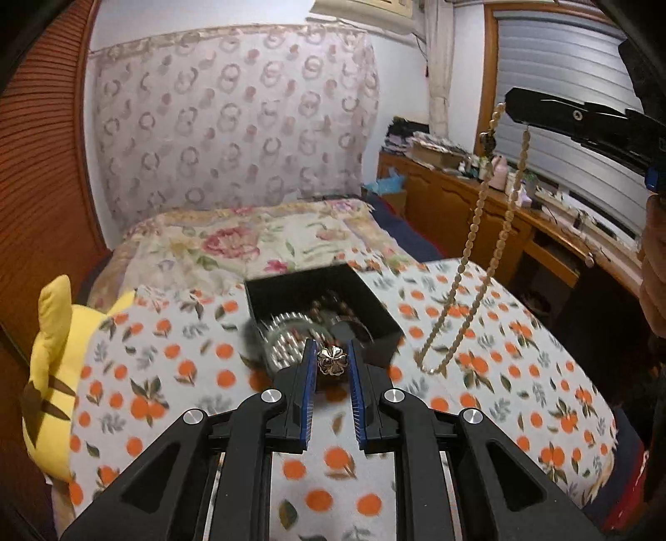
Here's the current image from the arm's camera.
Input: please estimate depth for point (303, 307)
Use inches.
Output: 13
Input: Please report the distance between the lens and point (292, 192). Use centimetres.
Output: 205
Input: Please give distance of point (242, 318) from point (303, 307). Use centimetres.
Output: 8
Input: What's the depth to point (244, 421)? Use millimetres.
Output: 64
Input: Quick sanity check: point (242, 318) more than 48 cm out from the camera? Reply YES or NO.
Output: NO.
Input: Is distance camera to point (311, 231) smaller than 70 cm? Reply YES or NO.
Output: NO.
